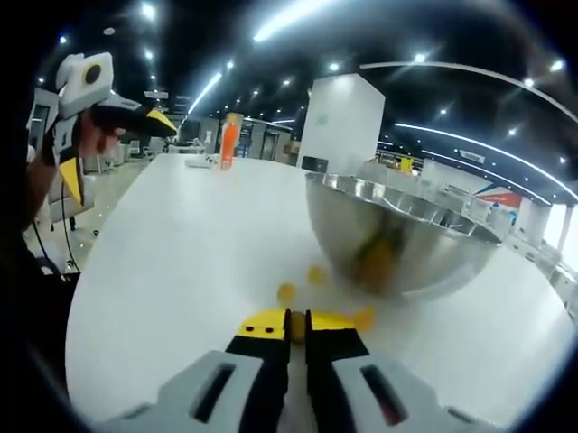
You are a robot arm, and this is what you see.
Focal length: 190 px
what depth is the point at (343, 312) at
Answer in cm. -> Approx. 13.7 centimeters
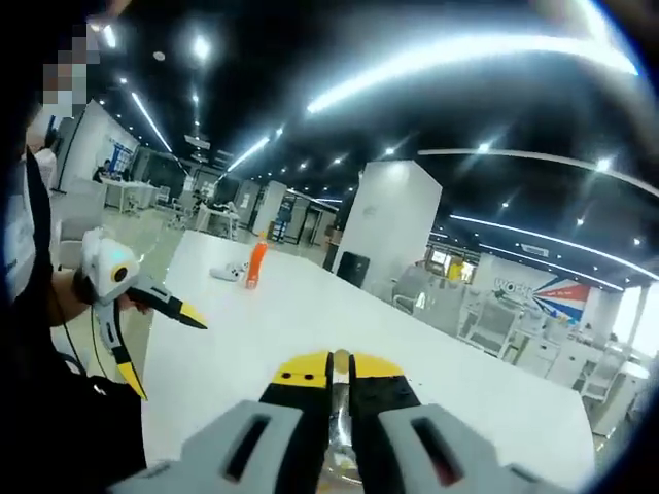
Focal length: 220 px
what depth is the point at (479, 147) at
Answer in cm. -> Approx. 209.3 centimeters
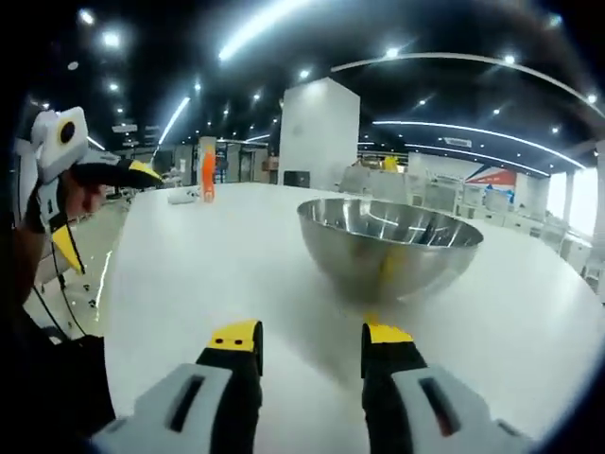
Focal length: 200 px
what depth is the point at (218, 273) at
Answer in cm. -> Approx. 23.3 centimeters
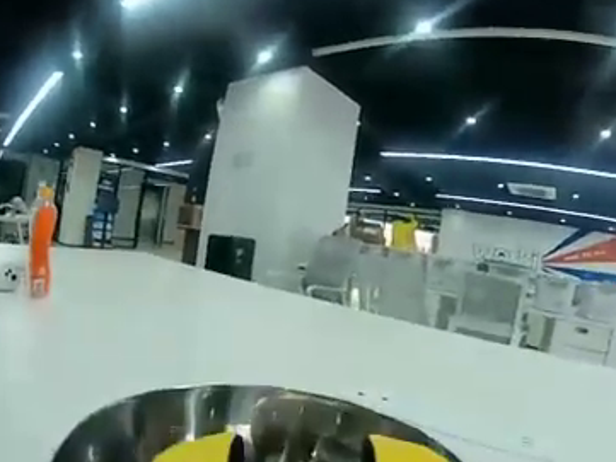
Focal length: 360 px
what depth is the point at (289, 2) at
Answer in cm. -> Approx. 255.0 centimeters
